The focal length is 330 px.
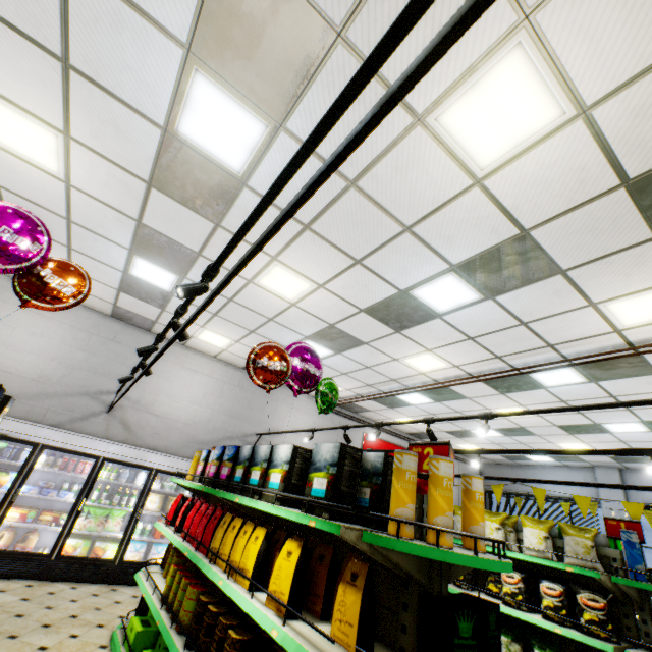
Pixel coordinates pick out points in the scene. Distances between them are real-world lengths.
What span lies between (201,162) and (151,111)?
0.60 m

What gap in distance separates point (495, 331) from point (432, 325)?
3.31ft

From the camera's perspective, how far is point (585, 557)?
12.4 ft

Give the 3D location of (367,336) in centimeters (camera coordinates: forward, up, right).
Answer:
(642, -21, 81)

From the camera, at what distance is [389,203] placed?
360 centimetres

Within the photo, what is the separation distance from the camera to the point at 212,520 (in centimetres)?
346

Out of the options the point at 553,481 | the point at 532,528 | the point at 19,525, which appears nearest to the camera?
the point at 532,528

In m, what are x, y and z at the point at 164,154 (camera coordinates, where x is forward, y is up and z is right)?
(3.60, 1.89, -1.78)

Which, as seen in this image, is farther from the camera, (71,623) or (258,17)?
(71,623)

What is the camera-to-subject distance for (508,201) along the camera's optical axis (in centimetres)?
331

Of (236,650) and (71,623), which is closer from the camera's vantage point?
(236,650)

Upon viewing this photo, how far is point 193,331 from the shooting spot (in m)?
7.88

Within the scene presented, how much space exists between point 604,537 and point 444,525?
385 cm

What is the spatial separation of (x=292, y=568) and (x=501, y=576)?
3563 mm

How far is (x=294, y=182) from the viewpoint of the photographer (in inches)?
142

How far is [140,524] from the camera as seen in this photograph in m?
6.59

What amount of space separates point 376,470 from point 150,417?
740cm

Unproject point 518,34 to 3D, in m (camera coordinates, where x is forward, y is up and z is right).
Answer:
(2.21, 1.98, 1.30)

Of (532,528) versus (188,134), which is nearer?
(188,134)

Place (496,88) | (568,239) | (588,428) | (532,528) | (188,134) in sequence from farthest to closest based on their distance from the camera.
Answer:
(588,428) > (532,528) > (568,239) > (188,134) > (496,88)

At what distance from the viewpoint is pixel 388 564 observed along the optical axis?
6.31 feet

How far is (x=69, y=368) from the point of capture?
728 cm

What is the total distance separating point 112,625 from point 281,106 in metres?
6.86
